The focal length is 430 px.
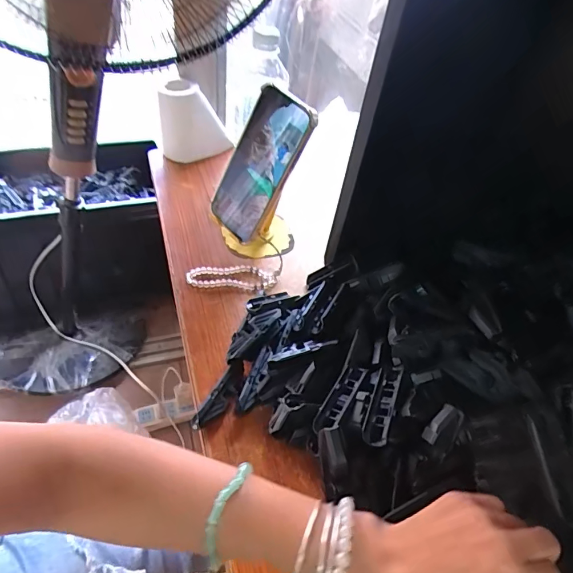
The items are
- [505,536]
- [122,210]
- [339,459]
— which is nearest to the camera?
[505,536]

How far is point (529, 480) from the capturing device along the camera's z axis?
1.013 ft

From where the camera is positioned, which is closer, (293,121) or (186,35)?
(293,121)

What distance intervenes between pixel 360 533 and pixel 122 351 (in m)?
0.902

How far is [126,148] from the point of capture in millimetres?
1222

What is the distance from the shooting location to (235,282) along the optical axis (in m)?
0.502

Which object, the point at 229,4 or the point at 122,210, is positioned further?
the point at 122,210

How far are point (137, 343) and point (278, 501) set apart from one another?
33.95 inches

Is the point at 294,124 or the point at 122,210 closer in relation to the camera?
the point at 294,124

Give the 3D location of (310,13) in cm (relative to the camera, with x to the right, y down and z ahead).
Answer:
(3.9, -45.2, 71.1)

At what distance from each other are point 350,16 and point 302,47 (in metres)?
0.100

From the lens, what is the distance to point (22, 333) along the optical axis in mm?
1037

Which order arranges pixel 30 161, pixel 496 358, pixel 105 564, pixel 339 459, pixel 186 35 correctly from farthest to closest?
pixel 30 161, pixel 186 35, pixel 105 564, pixel 496 358, pixel 339 459

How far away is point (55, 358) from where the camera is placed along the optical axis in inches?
40.22

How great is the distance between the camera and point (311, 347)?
40.4cm

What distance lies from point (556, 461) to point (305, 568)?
202 mm

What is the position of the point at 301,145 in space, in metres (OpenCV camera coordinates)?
(0.015, -0.147, 0.449)

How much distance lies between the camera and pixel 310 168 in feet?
3.740

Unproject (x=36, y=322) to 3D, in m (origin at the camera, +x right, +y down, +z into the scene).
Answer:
(-0.607, 0.087, 1.043)

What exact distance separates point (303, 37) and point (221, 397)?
68.6 cm

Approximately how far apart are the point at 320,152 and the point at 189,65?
1.862 ft

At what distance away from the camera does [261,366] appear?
0.412 m

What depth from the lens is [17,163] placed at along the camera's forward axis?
1.111 meters
